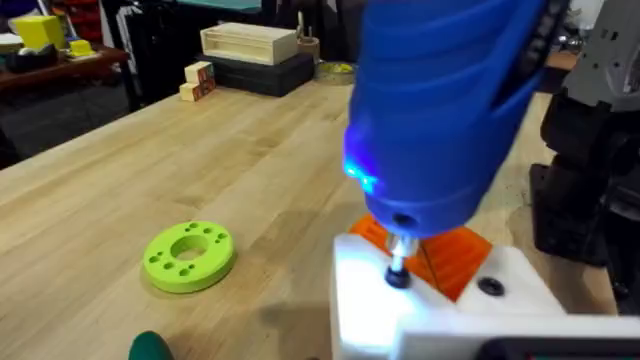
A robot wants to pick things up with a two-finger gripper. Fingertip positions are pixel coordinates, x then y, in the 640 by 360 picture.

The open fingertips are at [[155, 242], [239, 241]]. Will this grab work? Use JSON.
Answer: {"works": true}

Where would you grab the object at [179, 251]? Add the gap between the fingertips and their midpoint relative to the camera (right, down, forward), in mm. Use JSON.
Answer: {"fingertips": [[189, 259], [242, 261]], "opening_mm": 56, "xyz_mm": [-105, 80, 378]}

